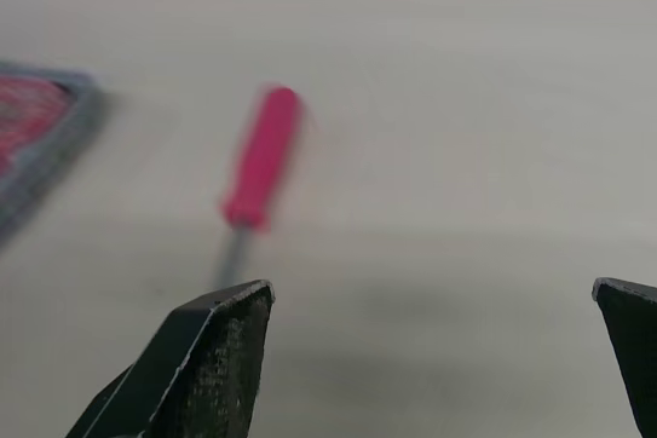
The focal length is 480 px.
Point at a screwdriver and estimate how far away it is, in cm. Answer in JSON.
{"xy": [252, 179], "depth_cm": 20.9}
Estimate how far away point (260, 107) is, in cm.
24.0
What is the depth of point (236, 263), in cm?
18.8
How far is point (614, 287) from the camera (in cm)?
9.1
